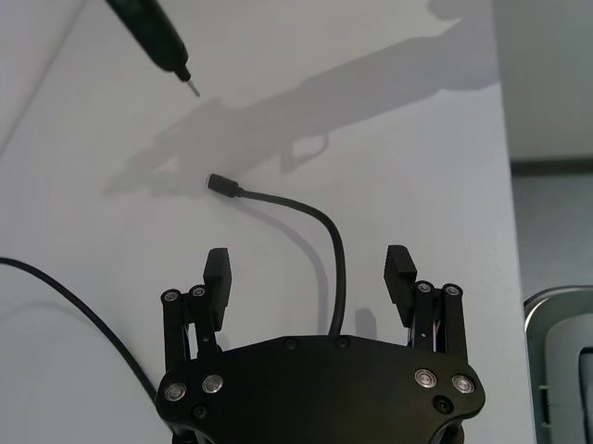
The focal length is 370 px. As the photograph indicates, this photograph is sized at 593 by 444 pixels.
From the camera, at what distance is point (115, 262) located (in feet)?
1.021

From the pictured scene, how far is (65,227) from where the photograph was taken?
347mm

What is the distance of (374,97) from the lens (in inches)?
12.95

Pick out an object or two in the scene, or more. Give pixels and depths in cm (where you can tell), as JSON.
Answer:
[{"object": "cable", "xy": [340, 269]}, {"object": "plug", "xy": [220, 182], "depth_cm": 32.2}]

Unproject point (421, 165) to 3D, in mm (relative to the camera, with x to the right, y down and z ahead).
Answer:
(95, -40, 281)

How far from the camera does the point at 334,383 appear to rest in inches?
3.92

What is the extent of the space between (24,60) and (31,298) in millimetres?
377

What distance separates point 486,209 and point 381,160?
0.087m

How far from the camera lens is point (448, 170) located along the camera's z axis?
0.892 feet

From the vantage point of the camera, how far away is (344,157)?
30.6cm

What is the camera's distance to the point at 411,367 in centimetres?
10.4

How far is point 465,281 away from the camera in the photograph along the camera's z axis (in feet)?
0.761

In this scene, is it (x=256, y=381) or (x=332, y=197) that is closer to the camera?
(x=256, y=381)

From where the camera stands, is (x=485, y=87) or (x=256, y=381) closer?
(x=256, y=381)

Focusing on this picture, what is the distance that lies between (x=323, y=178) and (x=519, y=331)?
0.171m

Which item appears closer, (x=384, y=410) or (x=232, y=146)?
(x=384, y=410)

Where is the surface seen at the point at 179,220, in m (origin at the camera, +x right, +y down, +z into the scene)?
(-0.104, 0.004, 0.319)

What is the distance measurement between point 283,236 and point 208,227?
69 mm
